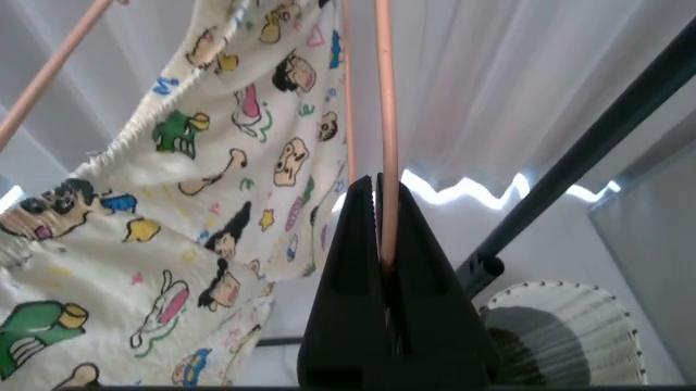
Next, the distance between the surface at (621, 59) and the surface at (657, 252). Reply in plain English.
It's about 26.3 inches.
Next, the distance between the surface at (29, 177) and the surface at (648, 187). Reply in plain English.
It's about 70.0 inches.
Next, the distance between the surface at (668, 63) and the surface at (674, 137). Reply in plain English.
It's about 44.8 inches.
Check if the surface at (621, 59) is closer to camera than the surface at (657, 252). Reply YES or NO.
YES
